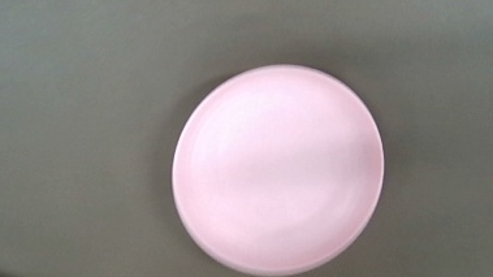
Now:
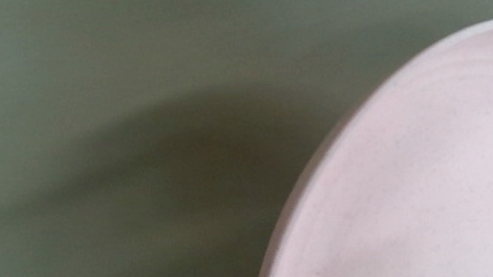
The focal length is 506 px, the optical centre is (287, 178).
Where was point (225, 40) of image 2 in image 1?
[391, 23]
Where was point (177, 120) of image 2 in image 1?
[356, 56]
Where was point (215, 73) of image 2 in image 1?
[381, 38]
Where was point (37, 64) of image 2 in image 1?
[303, 11]
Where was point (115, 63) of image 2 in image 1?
[337, 20]
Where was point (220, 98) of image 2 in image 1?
[380, 52]
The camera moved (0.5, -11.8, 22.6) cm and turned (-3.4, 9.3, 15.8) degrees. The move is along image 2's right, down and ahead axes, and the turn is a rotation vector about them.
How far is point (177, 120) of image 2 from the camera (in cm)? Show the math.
Match in image 1: (356, 56)
Lens distortion: small
With the camera's turn undone = (356, 56) rotated by (3.4, -9.3, -15.8) degrees = (235, 21)
Shift in y = 21 - 120 = -99 px
Pixels from centre = 21 - 178 = -157 px
Depth = (focal length * move down - pixels from centre * move ahead) / shift = (506 * (-11.8) - (-157) * 22.6) / (-99) = (-5970.8 - (-3548.2)) / (-99) = -2422.6 / (-99) = 24.5 cm
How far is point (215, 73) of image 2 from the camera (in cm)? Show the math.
Match in image 1: (381, 38)
Lens distortion: small
With the camera's turn undone = (381, 38) rotated by (3.4, -9.3, -15.8) degrees = (254, -2)
Shift in y = -2 - 73 = -75 px
Pixels from centre = -2 - 178 = -180 px
Depth = (focal length * move down - pixels from centre * move ahead) / shift = (506 * (-11.8) - (-180) * 22.6) / (-75) = (-5970.8 - (-4068)) / (-75) = -1902.8 / (-75) = 25.4 cm
